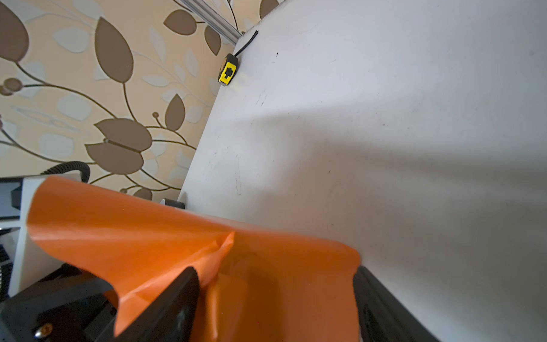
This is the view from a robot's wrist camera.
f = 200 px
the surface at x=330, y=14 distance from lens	31.3 cm
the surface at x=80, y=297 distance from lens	15.3 cm
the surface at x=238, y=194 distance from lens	35.2 cm
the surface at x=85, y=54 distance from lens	51.8 cm
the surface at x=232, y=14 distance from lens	64.0 cm
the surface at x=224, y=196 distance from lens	38.7 cm
